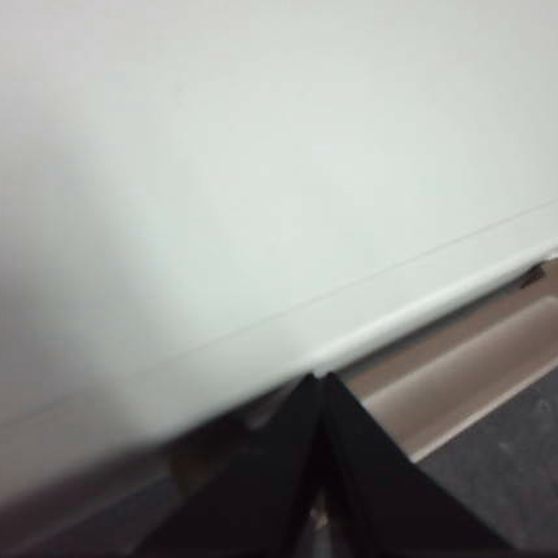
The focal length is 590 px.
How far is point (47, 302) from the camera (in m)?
0.111
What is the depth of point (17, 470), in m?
0.096
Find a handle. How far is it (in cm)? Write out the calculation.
Location: (480, 363)
Opposite edges: (460, 317), (513, 395)
Size in the image = √((513 - 460)² + (395 - 317)²) = 94 px
Physical size ≈ 2.3 cm
Depth = focal length · physical size / size in the image = 590 · 2.3 / 94 = 14.4 cm
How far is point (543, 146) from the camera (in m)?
0.176
